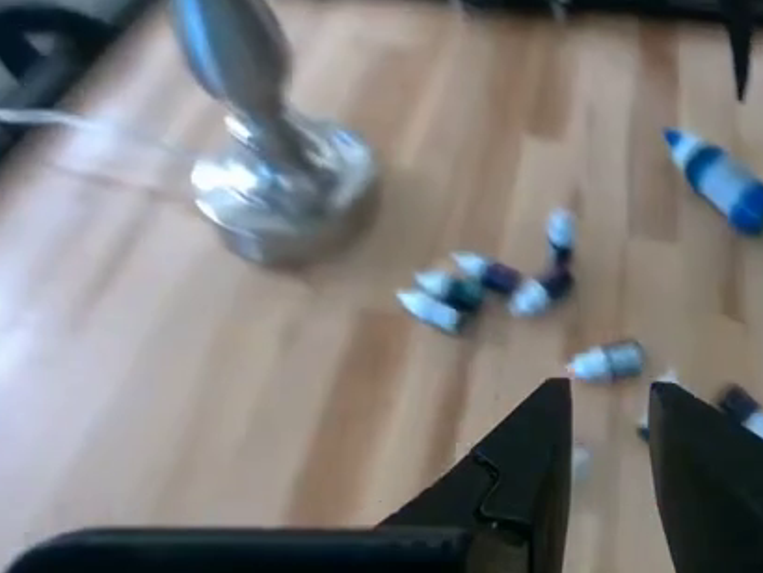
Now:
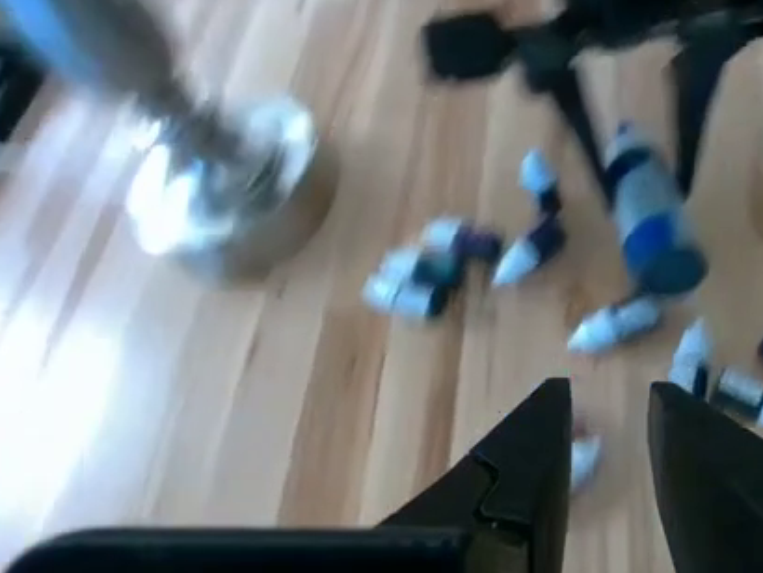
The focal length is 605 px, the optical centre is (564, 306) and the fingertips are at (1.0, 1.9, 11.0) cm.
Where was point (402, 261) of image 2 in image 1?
[429, 281]
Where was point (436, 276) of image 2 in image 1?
[458, 299]
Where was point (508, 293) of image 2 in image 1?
[520, 324]
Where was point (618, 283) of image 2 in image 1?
[612, 330]
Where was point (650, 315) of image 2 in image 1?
[635, 358]
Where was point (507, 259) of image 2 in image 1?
[520, 296]
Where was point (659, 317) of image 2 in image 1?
[641, 362]
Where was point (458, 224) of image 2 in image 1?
[483, 258]
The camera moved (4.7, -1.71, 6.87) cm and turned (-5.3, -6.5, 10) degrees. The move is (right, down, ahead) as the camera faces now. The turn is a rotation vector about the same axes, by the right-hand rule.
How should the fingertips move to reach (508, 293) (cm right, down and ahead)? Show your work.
Match in image 1: (520, 324)
Lens distortion: small
Corrected for the turn = (520, 324) rotated by (5.3, 6.5, -10) degrees = (587, 270)
Parallax in x = 587 - 508 = 79 px
Pixels from centre = 587 - 564 = 23 px
Depth = (focal length * move right - pixels from centre * move ahead) / parallax = (605 * 4.7 - 23 * 6.87) / 79 = (2843.5 - 158.01) / 79 = 2685.49 / 79 = 34.0 cm
Right of the camera = (x - centre x) * depth / focal length = (508 - 564) * 34.0 / 605 = -3.1 cm
Down from the camera = (y - centre y) * depth / focal length = (293 - 306) * 34.0 / 605 = -0.7 cm
Offset = (right, down, depth) - fingertips = (-3.1, -0.7, 34.0) - (1.0, 1.9, 11.0) = (-4.1, -2.6, 23.0) cm
Is that point where the fingertips would close? no
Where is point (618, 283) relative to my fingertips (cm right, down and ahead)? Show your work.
Match in image 1: (612, 330)
Lens distortion: small
Corrected for the turn = (612, 330) rotated by (5.3, 6.5, -10) degrees = (680, 259)
Parallax in x = 680 - 618 = 62 px
Pixels from centre = 680 - 564 = 116 px
Depth = (focal length * move right - pixels from centre * move ahead) / parallax = (605 * 4.7 - 116 * 6.87) / 62 = (2843.5 - 796.92) / 62 = 2046.58 / 62 = 33.0 cm
Right of the camera = (x - centre x) * depth / focal length = (618 - 564) * 33.0 / 605 = 2.9 cm
Down from the camera = (y - centre y) * depth / focal length = (283 - 306) * 33.0 / 605 = -1.3 cm
Offset = (right, down, depth) - fingertips = (2.9, -1.3, 33.0) - (1.0, 1.9, 11.0) = (1.9, -3.2, 22.0) cm
Is that point where the fingertips would close? no
